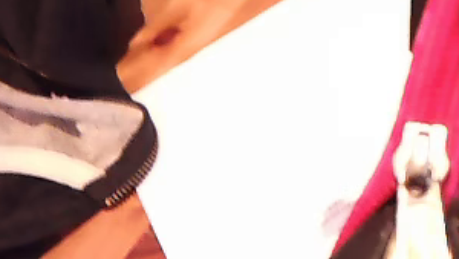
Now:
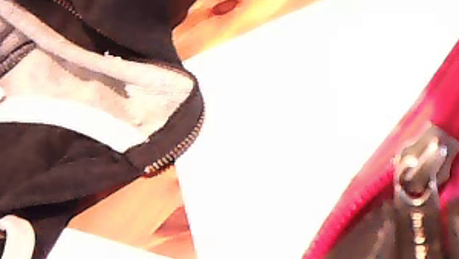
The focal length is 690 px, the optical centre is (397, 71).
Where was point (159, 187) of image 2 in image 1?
[122, 217]
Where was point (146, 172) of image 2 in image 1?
[106, 204]
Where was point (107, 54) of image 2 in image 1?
[54, 96]
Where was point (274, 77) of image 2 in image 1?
[222, 97]
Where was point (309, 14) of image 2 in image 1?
[249, 33]
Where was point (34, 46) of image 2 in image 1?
out of view
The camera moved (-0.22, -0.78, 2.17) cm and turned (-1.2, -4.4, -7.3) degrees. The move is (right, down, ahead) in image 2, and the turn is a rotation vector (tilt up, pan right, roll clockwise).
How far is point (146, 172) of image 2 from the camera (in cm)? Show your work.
Match in image 1: (106, 204)
Lens distortion: small
Without the rotation = (106, 204) rotated by (1.2, 4.4, 7.3) degrees = (154, 152)
Parallax in y = 152 - 172 = -20 px
Pixels from centre = 152 - 71 = 81 px
Depth = (focal length × move down - pixels from centre × move ahead) / parallax = (690 × (-0.78) - 81 × 2.17) / (-20) = (-538.2 - 175.77) / (-20) = -713.97 / (-20) = 35.7 cm
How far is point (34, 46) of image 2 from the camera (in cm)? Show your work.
Match in image 1: out of view, so can't triangulate
Estimated depth ≈ 39.8 cm
